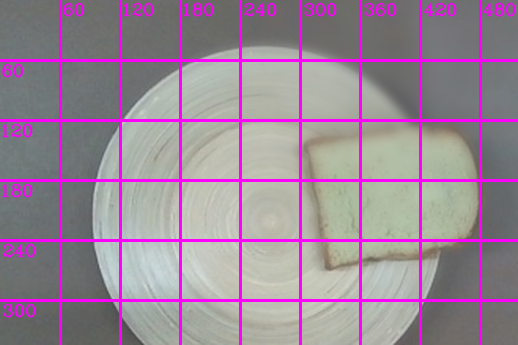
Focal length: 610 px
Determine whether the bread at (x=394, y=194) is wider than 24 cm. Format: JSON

{"answer": false}

